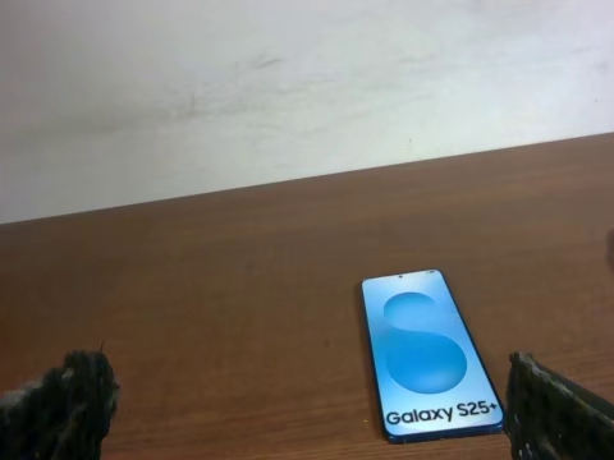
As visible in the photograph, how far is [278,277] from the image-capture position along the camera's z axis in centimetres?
42.2

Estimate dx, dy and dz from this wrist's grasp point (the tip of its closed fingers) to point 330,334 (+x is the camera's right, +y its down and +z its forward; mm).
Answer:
(18, 52, 247)

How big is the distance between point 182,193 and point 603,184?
56.5cm

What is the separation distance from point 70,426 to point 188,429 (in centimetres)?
23.4

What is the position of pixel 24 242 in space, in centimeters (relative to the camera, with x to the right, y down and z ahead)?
(-40.2, 1.7, 59.8)

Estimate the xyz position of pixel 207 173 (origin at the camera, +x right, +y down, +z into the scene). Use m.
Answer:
(-0.148, -0.085, 0.628)

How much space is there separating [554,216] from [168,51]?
0.508m

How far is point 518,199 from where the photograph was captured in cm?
47.6

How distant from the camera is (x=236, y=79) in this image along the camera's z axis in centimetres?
56.2

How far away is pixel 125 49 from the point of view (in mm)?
544

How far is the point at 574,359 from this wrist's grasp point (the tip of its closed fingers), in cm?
26.8

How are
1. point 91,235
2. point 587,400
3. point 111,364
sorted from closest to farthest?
point 587,400 < point 111,364 < point 91,235

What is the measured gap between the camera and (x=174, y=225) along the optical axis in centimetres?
56.3

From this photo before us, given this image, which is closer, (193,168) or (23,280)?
(23,280)

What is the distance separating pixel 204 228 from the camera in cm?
54.5

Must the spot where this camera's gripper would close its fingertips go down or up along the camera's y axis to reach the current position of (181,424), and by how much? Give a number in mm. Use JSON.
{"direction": "down", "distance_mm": 103}

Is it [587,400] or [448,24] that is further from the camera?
[448,24]

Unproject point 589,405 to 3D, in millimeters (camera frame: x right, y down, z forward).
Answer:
(51, 32, 72)

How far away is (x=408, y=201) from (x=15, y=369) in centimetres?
44.0

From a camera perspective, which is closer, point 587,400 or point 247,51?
point 587,400

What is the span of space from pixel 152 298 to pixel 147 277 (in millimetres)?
44

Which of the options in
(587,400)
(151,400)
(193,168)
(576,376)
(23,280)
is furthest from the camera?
(193,168)

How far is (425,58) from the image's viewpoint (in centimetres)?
54.6

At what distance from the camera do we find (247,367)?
32.6 cm

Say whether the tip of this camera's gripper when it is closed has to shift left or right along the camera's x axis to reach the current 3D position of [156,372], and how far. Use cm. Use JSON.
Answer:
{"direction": "left", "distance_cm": 12.3}

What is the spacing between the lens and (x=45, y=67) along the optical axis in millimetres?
555

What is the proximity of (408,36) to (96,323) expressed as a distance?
1.627 ft
